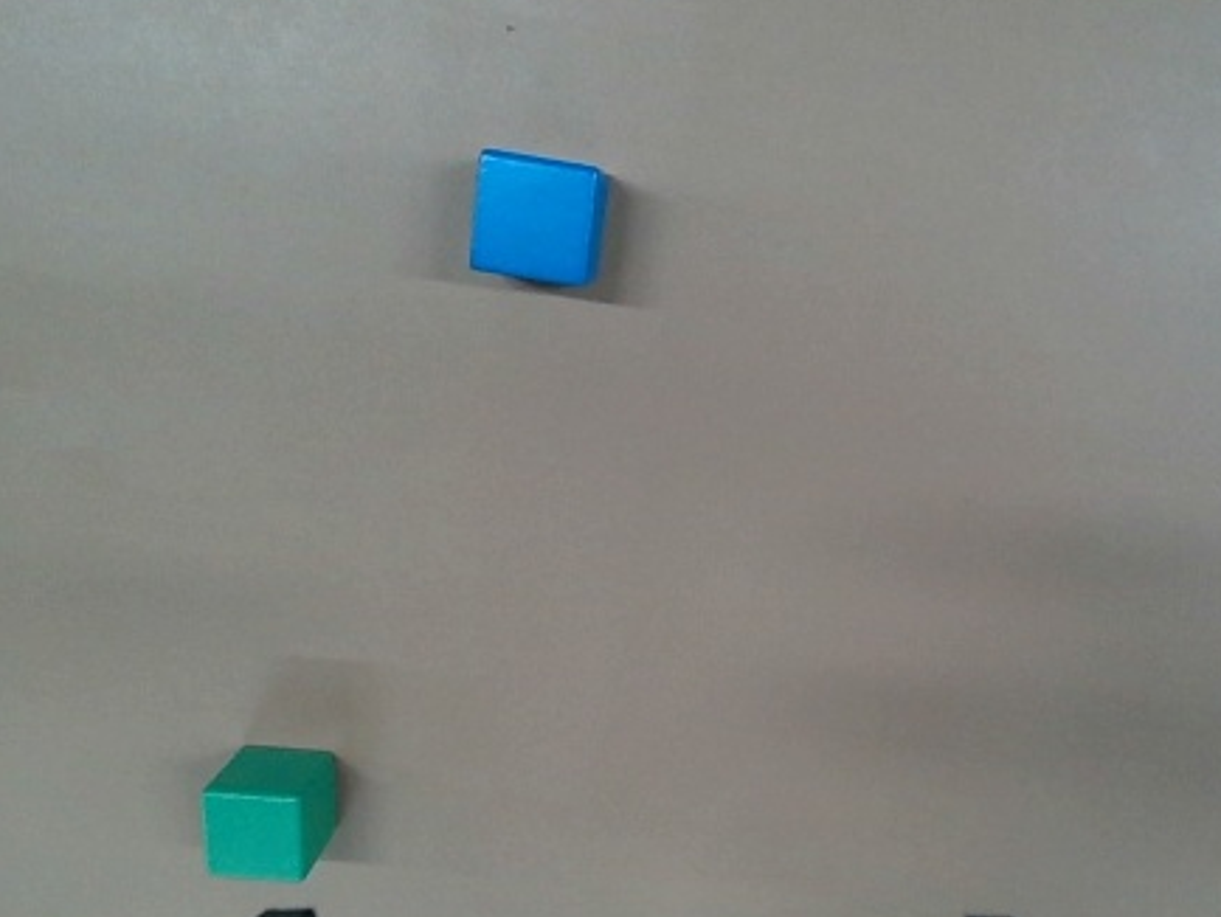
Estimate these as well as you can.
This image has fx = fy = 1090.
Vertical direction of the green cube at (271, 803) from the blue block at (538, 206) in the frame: down
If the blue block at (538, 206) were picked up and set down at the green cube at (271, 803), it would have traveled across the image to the left.
